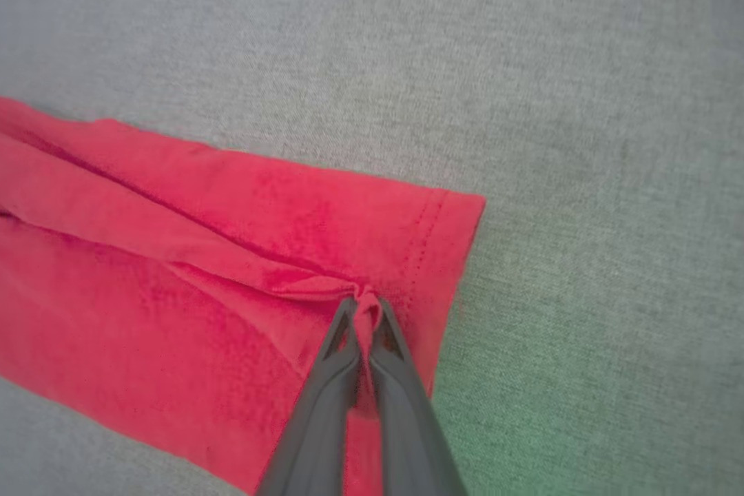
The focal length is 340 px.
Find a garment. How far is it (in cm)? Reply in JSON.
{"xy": [125, 275], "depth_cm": 14.6}
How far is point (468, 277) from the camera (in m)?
0.12
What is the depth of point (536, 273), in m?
0.12
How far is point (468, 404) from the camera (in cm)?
11.9
